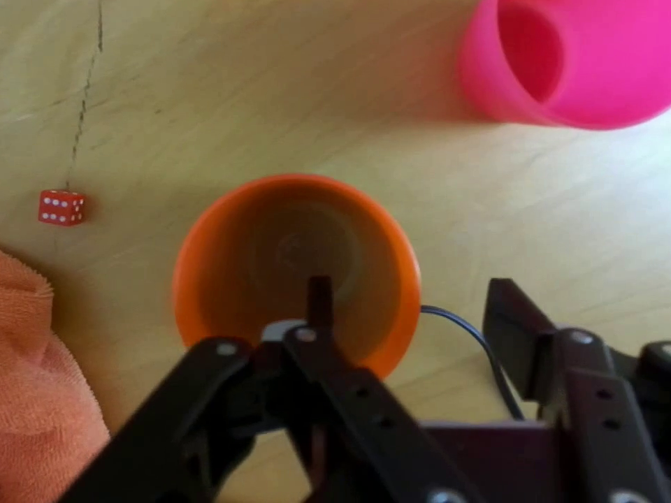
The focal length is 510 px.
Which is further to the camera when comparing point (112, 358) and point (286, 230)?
point (112, 358)

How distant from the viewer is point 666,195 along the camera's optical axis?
0.262 m

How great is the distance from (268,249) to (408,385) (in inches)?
4.12

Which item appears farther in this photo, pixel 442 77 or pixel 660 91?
pixel 442 77

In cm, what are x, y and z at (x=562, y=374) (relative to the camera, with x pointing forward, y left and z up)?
(10.3, -4.5, -2.4)

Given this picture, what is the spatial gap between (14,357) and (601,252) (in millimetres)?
284

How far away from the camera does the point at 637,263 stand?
26.7 centimetres

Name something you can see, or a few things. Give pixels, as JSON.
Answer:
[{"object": "black cable", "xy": [473, 331]}]

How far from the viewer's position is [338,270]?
0.805ft

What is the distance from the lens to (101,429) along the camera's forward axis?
25.7 centimetres

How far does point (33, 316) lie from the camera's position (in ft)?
0.755

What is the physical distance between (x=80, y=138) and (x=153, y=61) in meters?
0.052

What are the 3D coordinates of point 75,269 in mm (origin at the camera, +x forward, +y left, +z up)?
(256, 133, -9)

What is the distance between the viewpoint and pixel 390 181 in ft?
0.838

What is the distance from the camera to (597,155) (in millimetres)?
257

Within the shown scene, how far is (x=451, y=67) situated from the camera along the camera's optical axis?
248 mm

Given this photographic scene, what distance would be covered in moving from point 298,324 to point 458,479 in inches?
2.55

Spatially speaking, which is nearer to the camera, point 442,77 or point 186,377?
point 186,377
